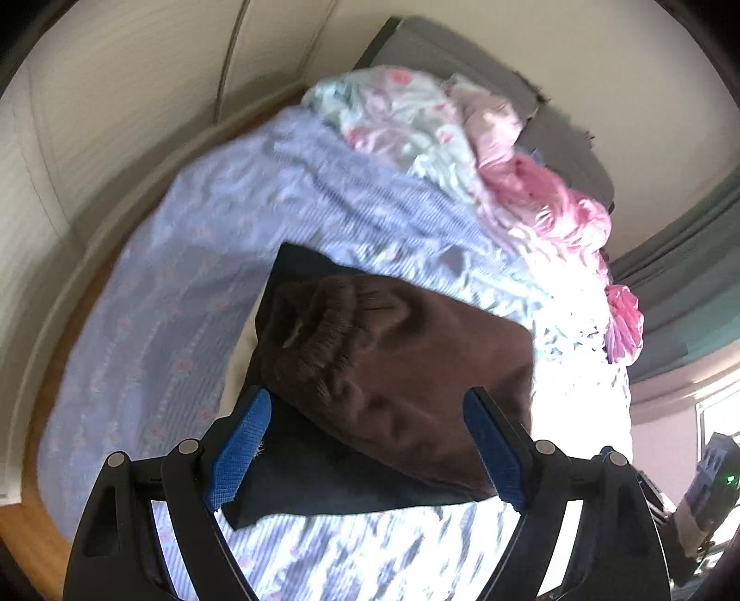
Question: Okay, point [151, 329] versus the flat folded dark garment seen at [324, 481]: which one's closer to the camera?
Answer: The flat folded dark garment seen at [324, 481].

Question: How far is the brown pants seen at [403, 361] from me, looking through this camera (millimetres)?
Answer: 209 millimetres.

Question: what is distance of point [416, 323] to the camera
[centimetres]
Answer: 21.6 centimetres.

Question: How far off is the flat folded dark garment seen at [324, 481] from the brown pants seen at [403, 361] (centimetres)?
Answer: 14.3 centimetres.

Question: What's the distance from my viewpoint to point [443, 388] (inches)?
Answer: 8.6 inches.

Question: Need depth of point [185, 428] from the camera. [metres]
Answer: 0.254 metres.

